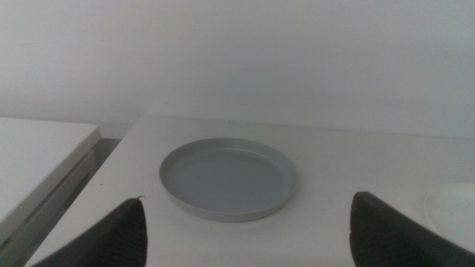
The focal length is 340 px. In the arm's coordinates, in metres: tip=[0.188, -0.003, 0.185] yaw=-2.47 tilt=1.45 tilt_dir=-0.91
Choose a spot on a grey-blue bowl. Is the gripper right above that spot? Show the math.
Grey-blue bowl: at (227, 178)
Spot straight below the gripper: below the image
Error right in the image: about 0.000 m
Error up in the image: about 0.289 m
Image right, in the arm's axes = (cos(yaw), sin(yaw)) = (cos(-2.47), sin(-2.47)) = (-0.783, -0.622)
Image up, in the arm's axes = (-sin(yaw), cos(yaw)) = (0.622, -0.783)
Move = error right * image right + error up * image up = 0.000 * (-0.783, -0.622) + 0.289 * (0.622, -0.783) = (0.180, -0.226) m
Target = tip + move = (0.188, -0.003) + (0.180, -0.226) = (0.368, -0.229) m
Distance to move = sqrt(0.180^2 + (-0.226)^2) = 0.289 m
Lined up (within 0.02 m)? 0.289 >= 0.02, so no
